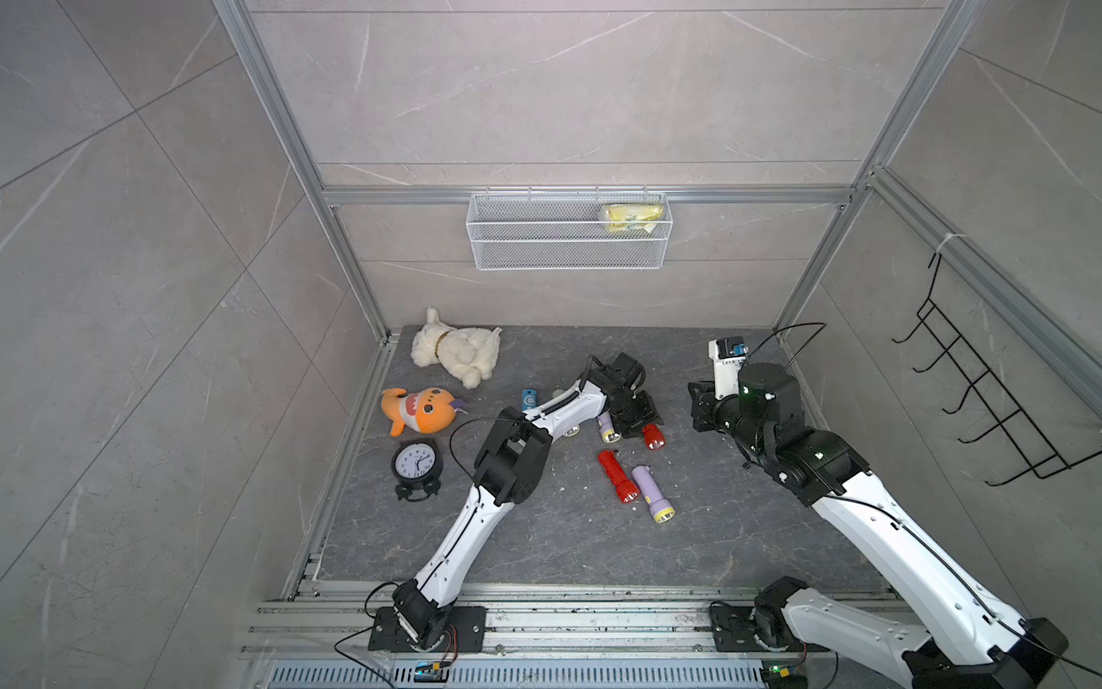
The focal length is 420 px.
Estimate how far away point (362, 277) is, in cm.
110.3
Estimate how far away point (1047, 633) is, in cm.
38.1
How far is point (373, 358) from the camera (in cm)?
124.2
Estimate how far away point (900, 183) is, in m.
0.83
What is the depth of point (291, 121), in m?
0.82
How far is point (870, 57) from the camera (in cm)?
75.7
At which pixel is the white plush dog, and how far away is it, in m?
(471, 354), 1.041 m
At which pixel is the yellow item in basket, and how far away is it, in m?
(627, 216), 0.862 m
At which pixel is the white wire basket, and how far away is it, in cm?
(600, 231), 91.0 cm
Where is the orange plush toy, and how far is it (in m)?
(425, 410), 0.953 m
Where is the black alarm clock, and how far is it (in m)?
(417, 463), 0.936 m
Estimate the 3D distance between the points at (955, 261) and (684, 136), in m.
0.53
